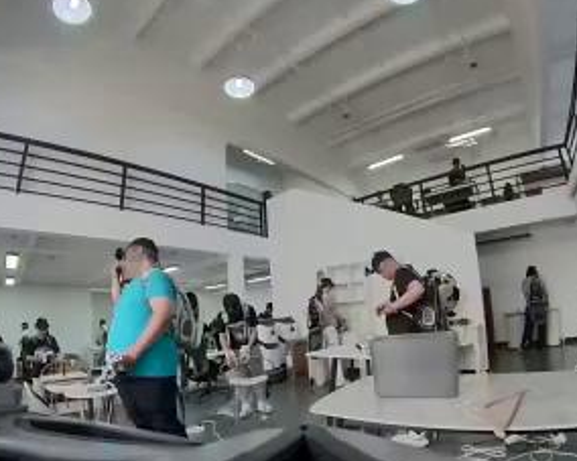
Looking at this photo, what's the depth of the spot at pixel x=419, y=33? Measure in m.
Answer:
~5.4 meters
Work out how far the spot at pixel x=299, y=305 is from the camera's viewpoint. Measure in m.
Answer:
~5.6 meters
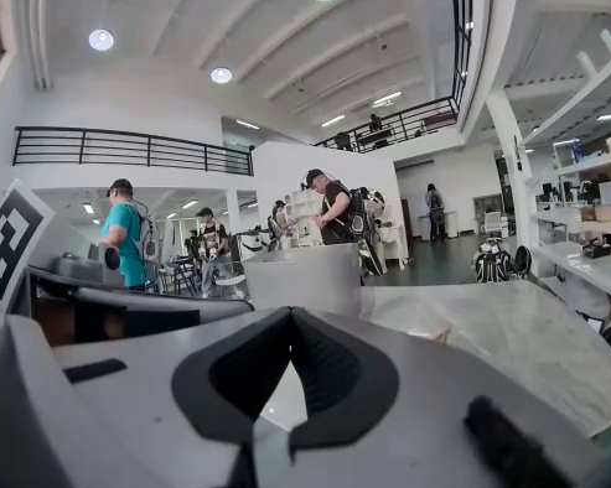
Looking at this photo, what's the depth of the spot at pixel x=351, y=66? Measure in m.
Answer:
~4.5 meters
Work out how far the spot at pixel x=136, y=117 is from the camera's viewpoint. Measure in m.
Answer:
~2.8 meters
